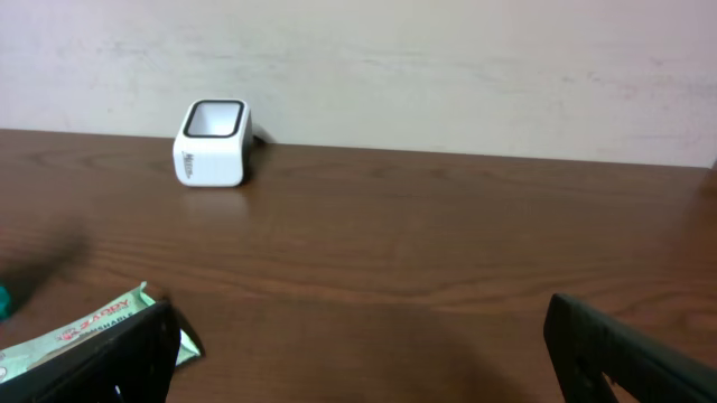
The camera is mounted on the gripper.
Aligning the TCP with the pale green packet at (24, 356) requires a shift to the left.
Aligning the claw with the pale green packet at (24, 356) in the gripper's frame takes 20.5 centimetres left and 10.9 centimetres down.
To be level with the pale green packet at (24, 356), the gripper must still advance 8.9 centimetres.
